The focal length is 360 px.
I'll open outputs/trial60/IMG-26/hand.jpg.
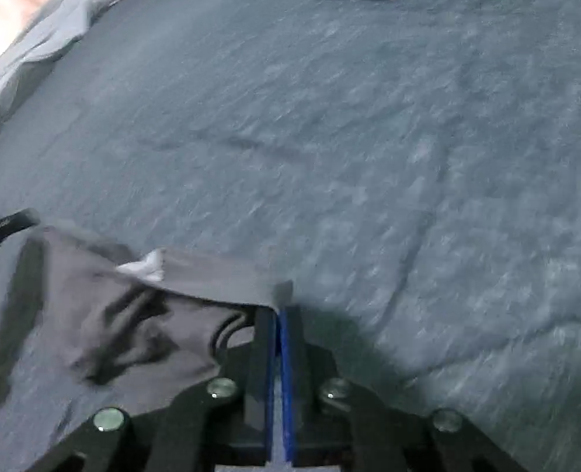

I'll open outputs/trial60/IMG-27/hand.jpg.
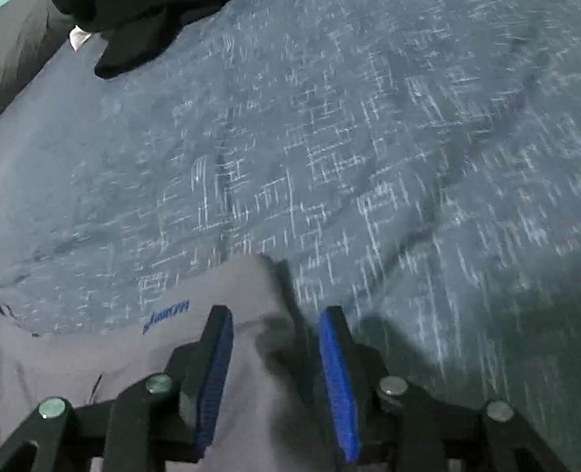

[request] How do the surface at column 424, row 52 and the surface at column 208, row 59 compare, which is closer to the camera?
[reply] the surface at column 424, row 52
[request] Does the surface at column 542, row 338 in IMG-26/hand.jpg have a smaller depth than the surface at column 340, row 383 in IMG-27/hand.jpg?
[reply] no
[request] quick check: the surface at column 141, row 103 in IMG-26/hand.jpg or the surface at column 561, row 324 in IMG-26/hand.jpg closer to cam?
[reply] the surface at column 561, row 324 in IMG-26/hand.jpg
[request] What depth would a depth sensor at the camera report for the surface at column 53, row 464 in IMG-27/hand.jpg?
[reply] 4.8 cm
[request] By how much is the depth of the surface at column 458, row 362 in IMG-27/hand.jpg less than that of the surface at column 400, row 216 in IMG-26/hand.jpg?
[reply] 8.3 cm
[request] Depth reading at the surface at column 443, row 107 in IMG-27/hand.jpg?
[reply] 16.3 cm
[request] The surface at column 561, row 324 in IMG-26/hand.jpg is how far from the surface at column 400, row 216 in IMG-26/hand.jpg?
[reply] 11.2 cm
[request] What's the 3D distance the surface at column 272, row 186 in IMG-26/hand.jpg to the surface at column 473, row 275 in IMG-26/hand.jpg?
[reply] 14.8 cm
